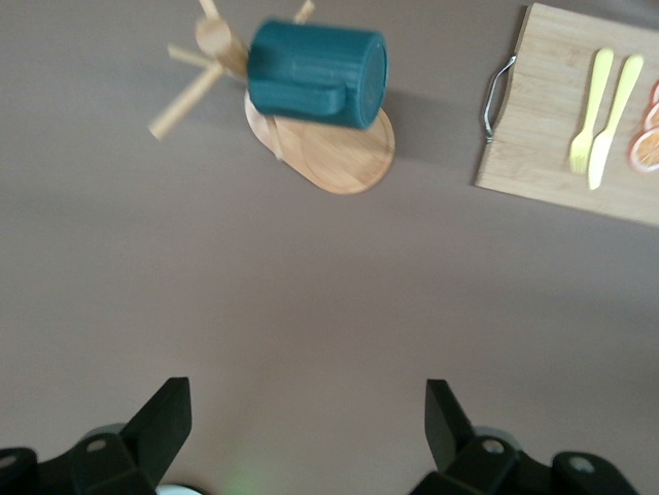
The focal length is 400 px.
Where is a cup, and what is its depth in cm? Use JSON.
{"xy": [321, 74], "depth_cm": 29.9}
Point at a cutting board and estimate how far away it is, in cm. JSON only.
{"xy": [525, 162], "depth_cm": 55.3}
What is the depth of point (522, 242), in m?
0.60
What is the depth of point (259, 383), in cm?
65.4
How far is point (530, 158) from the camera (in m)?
0.55
